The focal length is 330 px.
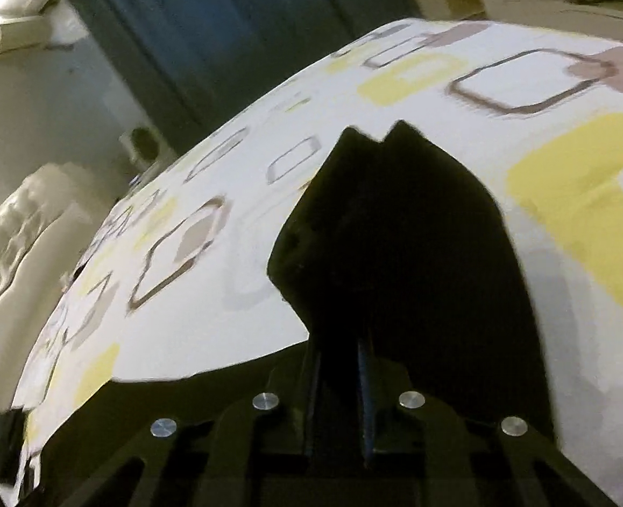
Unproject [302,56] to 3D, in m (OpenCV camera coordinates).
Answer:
(-0.118, -1.788, 2.639)

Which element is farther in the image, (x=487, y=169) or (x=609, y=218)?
(x=487, y=169)

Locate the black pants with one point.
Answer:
(393,228)

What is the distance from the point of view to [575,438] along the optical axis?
0.360ft

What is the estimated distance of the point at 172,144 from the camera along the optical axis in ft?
9.79

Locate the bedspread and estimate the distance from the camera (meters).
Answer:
(608, 206), 0.177 meters

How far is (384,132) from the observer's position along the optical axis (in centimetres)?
46.7

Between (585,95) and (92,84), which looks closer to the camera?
(585,95)

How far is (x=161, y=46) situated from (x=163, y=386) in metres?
3.18

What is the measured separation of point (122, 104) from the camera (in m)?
2.66

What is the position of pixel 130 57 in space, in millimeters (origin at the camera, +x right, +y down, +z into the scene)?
(-1774, -1847, 2413)

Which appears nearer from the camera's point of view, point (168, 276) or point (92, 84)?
point (168, 276)

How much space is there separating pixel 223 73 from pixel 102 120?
4.046 feet

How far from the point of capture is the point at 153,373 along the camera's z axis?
0.38 m

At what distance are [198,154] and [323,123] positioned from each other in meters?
0.86

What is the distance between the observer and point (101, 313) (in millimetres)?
687

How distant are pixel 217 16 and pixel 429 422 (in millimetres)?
3248

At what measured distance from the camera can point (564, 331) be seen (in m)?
0.15

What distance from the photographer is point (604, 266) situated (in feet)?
0.52
